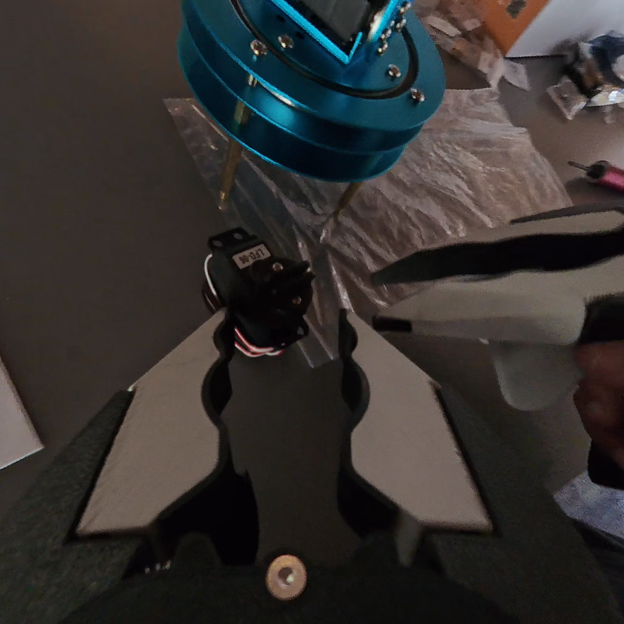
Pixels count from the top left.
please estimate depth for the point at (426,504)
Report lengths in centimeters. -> 6.4 centimeters
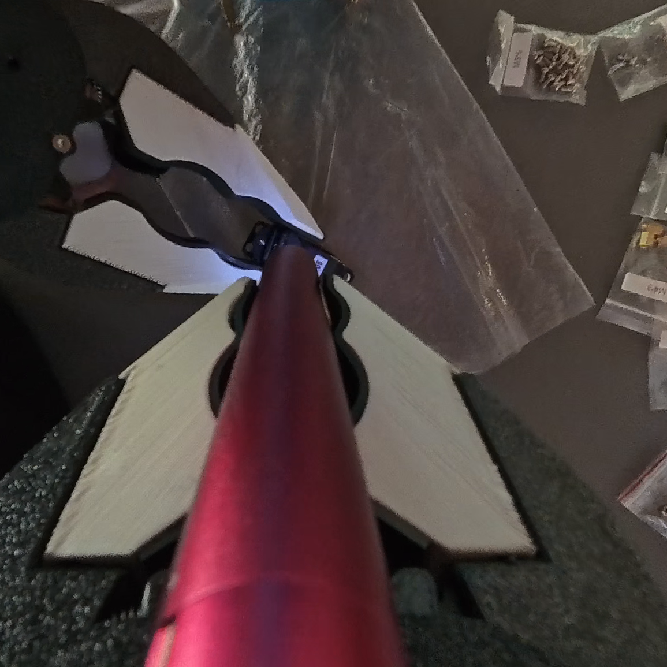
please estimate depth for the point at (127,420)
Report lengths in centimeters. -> 8.1 centimeters
